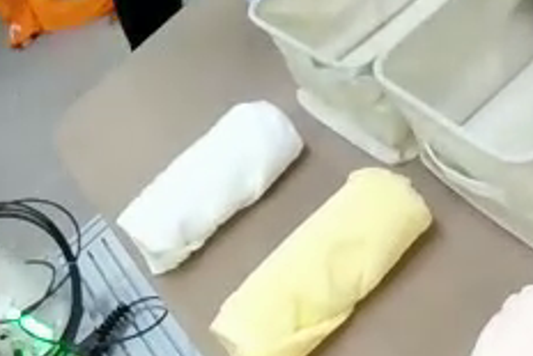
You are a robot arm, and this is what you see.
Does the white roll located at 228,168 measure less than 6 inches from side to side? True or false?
True.

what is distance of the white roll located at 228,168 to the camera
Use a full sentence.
In this image, the depth of the white roll located at 228,168 is roughly 34.3 inches.

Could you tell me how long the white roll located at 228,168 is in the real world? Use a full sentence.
Tip to tip, the white roll located at 228,168 measures about 8.2 inches.

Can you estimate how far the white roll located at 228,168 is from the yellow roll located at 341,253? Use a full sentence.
From the yellow roll located at 341,253 to the white roll located at 228,168 it is 8.1 inches.

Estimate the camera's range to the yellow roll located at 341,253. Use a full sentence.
From the viewpoint of this photo, the yellow roll located at 341,253 is 28.0 inches away.

